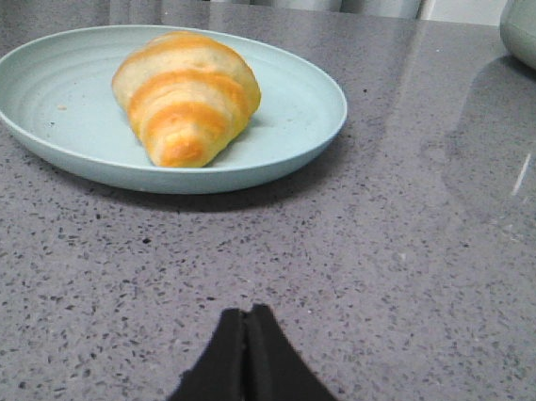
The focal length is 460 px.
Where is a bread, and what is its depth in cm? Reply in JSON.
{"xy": [186, 97], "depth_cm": 23.3}
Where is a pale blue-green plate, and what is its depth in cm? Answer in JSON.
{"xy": [51, 85], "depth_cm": 29.3}
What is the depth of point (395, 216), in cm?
23.4
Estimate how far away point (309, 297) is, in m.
0.183
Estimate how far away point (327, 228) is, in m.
0.220
